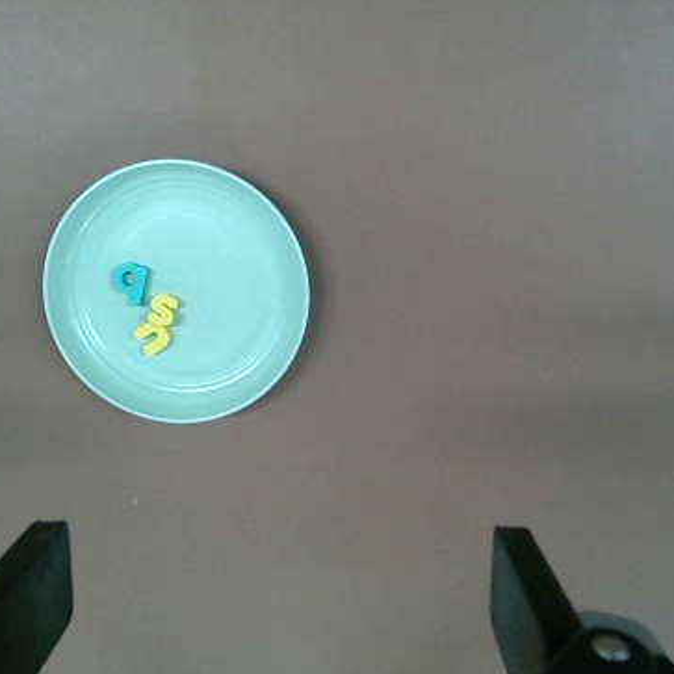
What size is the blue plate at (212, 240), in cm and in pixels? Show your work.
True size ≈ 19.8 cm
Opposite edges: (43, 291), (309, 291)
Size in the image = 309 - 43 = 266 px
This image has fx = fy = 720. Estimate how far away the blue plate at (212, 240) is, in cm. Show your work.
Distance from the camera = focal length · true size / size in the image = 720 · 19.8 / 266 = 53.6 cm
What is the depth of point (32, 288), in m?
0.560
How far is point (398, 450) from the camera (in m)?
0.574
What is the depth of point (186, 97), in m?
0.532
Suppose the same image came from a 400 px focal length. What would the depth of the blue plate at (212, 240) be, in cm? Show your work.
Distance from the camera = focal length · true size / size in the image = 400 · 19.8 / 266 = 29.8 cm
